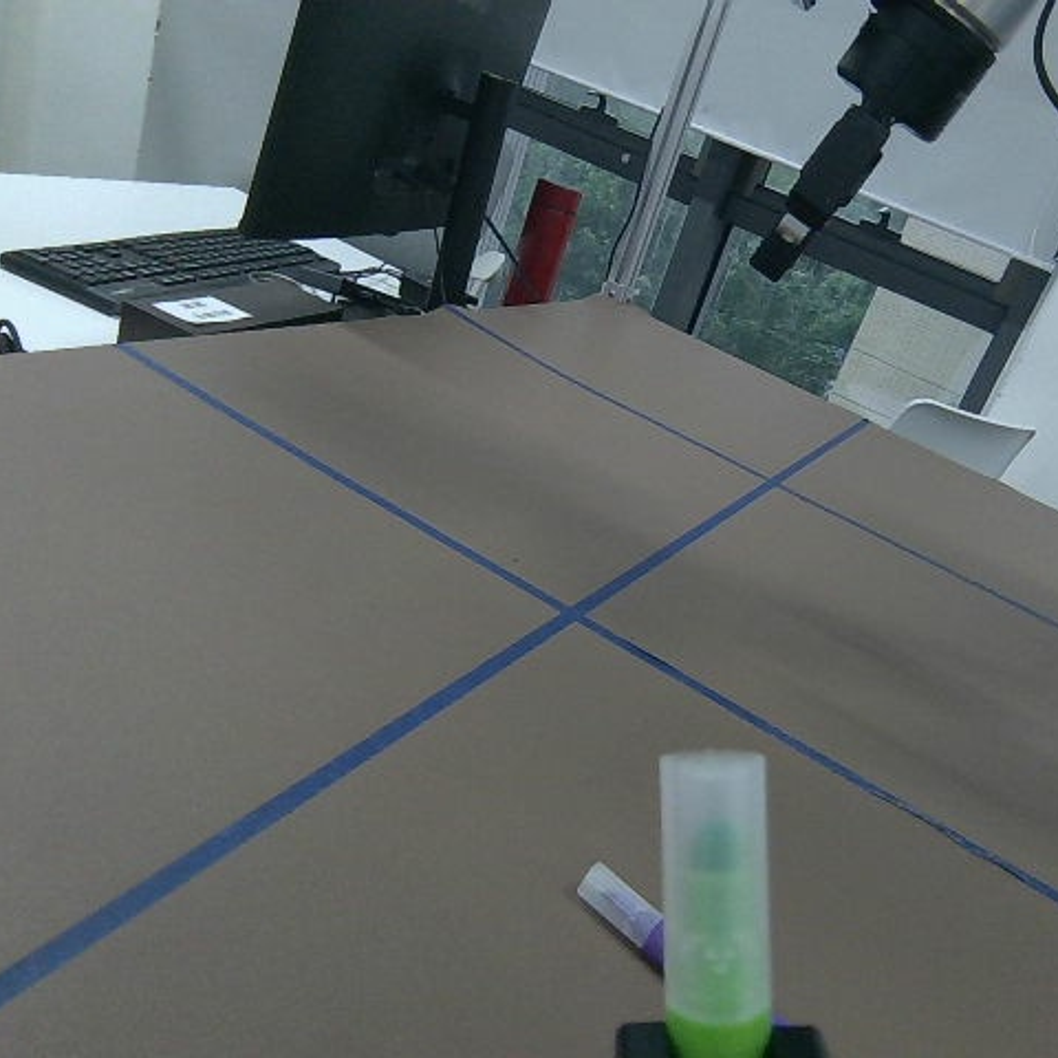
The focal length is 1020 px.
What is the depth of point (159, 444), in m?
0.631
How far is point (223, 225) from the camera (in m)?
1.453
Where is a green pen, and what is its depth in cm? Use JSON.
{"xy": [715, 792], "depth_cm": 15.3}
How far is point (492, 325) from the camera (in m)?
1.113
